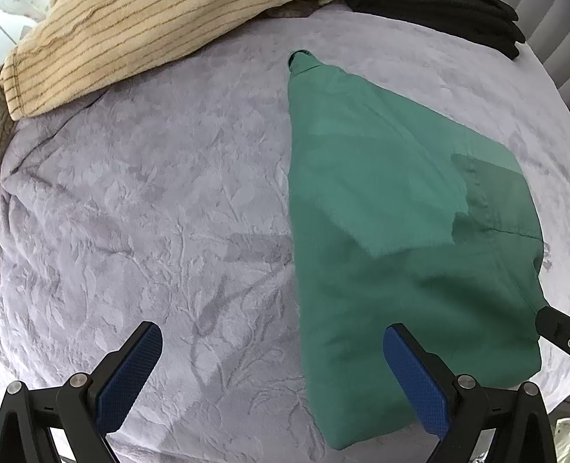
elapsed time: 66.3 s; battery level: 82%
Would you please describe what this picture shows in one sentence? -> A folded green cloth lies on a wrinkled light grey fabric surface inside a white wire basket, with a striped beige cloth and a black item at the top and black gripper parts at the bottom.
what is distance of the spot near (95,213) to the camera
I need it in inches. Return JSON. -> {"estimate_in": 9.8}
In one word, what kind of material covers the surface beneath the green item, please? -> Fabric
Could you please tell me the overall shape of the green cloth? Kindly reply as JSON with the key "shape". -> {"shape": "roughly rectangular"}
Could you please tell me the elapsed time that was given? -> 66.3 s
